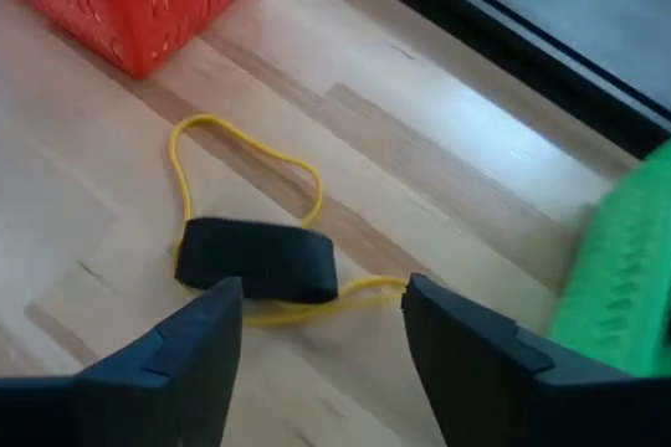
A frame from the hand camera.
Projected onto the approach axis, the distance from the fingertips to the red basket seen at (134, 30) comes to 0.066 metres.
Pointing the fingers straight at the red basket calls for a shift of 0.067 metres left and 0.070 metres up.
